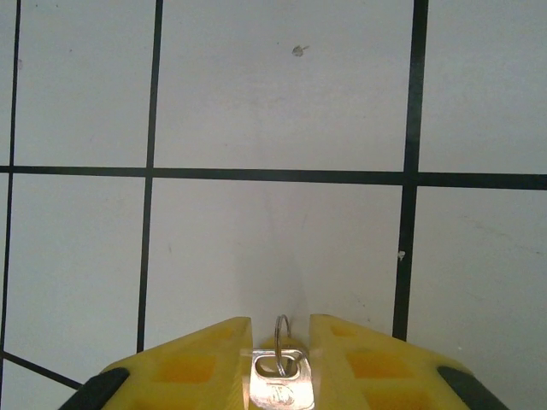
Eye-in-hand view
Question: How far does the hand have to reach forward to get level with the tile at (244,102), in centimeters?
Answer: approximately 5.6 cm

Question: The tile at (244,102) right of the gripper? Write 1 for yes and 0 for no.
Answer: 0

